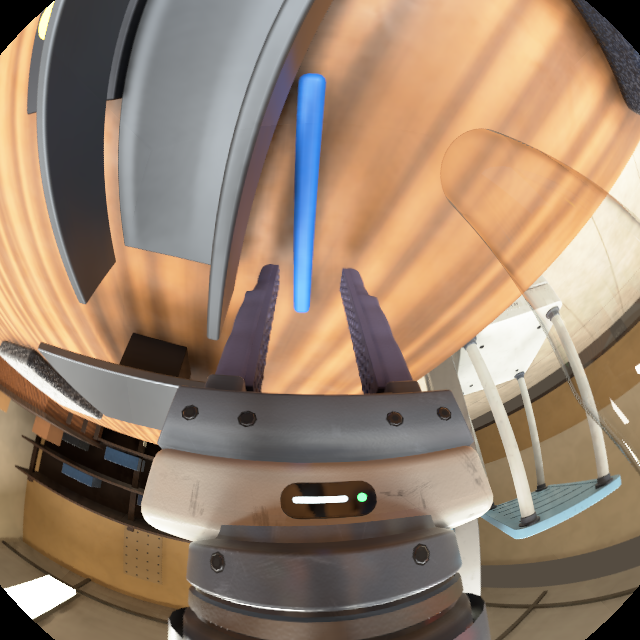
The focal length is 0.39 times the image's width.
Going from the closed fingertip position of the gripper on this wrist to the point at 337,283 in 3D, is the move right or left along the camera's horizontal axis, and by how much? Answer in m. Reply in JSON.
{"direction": "right", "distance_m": 0.021}

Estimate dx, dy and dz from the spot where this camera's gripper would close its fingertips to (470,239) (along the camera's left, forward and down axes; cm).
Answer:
(-12.7, 0.3, -3.6)

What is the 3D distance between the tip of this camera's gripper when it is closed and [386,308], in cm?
9.7

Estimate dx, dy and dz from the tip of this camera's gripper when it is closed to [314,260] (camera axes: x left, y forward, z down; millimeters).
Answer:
(-2, 23, -17)

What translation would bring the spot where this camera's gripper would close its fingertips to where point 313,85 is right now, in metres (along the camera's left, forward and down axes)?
(-0.003, -0.081, -0.086)

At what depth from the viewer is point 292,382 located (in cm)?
35.1

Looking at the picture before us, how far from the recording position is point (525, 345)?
25.19 inches

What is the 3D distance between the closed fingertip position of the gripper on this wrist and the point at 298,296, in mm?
37

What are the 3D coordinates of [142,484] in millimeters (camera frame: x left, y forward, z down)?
(2370, 2232, 2196)

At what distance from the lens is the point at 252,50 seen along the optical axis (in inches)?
2.63

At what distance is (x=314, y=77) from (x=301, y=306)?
6.55 inches

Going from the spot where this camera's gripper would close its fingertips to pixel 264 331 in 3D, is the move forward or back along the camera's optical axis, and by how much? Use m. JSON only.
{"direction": "back", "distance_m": 0.062}

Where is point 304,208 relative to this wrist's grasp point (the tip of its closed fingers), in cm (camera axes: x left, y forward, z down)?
(0.3, -2.5, -3.9)

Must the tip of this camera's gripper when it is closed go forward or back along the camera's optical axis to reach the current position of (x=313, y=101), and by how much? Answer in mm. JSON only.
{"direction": "back", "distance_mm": 74}

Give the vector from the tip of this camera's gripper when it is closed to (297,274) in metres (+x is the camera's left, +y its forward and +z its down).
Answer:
(0.010, 0.016, -0.005)

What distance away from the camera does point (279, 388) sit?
36.8cm

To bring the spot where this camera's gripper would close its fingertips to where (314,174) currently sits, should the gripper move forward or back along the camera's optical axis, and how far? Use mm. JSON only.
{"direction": "back", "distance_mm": 41}

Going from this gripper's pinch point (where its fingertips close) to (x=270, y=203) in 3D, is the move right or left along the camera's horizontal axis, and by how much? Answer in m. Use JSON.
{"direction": "left", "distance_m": 0.026}
